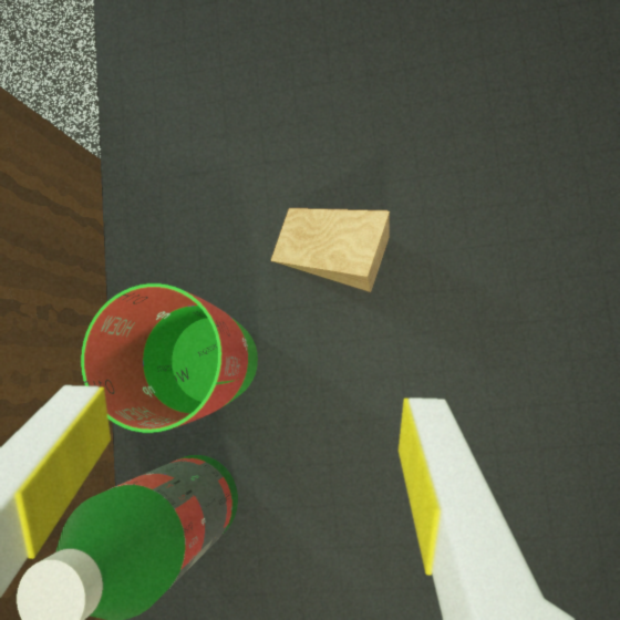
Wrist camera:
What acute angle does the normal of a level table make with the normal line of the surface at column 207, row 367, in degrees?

Roughly 0°.

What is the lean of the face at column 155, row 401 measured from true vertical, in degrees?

Roughly 4°.

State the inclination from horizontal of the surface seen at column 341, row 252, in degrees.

Roughly 40°.

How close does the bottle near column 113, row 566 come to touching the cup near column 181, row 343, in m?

Roughly 0.03 metres.

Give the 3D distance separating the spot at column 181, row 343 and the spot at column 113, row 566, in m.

Roughly 0.17 metres.

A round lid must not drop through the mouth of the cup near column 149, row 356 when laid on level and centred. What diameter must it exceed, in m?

Roughly 0.08 metres.

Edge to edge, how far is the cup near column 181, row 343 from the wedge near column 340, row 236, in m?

Roughly 0.05 metres.

